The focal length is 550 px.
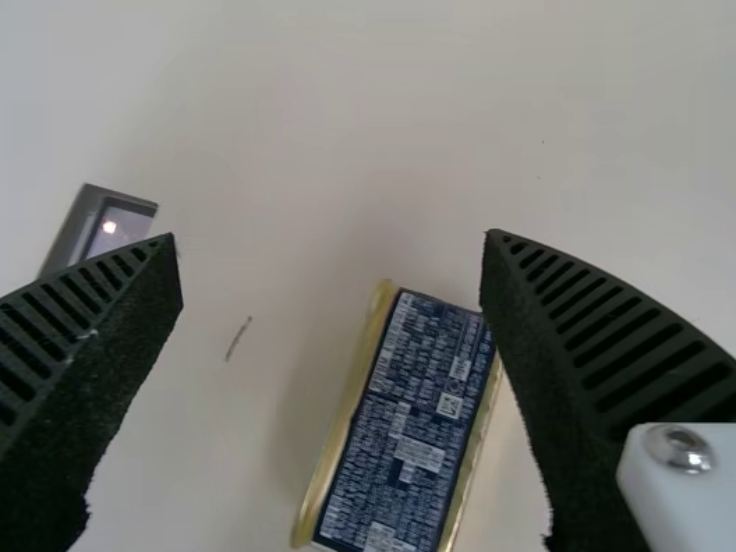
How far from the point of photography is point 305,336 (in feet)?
0.83

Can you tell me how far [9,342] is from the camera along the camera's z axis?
0.09 meters

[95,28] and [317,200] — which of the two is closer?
[317,200]

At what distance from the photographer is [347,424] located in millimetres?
186

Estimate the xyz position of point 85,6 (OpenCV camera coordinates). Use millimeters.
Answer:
(-182, -173, 337)

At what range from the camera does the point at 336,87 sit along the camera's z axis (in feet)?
0.94

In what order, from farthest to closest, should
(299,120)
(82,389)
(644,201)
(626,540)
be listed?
(299,120) > (644,201) > (82,389) > (626,540)

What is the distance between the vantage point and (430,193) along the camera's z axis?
0.26m

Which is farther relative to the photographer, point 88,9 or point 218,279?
point 88,9

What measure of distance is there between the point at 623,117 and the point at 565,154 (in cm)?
3.4

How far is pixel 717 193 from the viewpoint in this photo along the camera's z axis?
241mm

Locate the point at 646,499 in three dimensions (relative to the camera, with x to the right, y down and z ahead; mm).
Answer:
(33, 26, 65)

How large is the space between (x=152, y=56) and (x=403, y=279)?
0.21 meters

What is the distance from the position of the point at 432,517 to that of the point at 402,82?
20.5 centimetres

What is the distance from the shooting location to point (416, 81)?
27.7cm

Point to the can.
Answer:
(406, 432)

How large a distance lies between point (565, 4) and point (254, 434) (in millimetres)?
264

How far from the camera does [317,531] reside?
0.587ft
